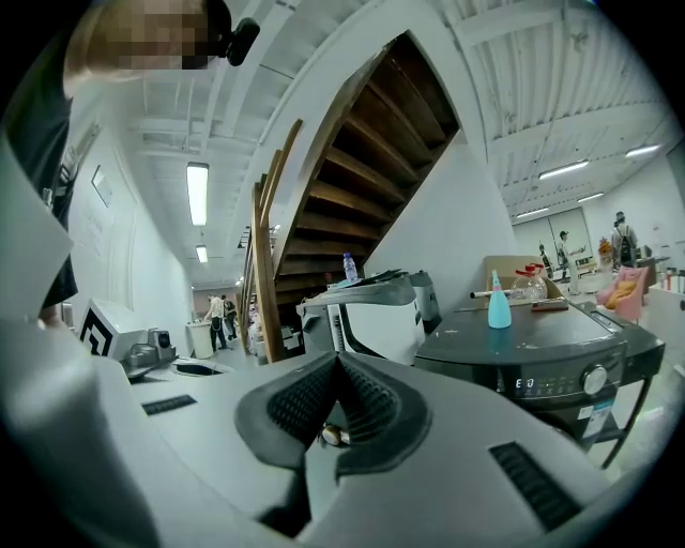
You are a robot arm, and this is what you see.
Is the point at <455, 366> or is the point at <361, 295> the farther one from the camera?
the point at <361, 295>

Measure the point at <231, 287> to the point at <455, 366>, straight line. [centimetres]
585.8 cm

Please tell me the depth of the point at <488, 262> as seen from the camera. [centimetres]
125.3 cm

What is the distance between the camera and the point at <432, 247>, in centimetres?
167.7 cm

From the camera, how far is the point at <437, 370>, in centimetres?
37.1 cm

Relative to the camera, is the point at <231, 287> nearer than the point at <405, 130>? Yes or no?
no

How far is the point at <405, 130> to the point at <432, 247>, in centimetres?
123.0 cm

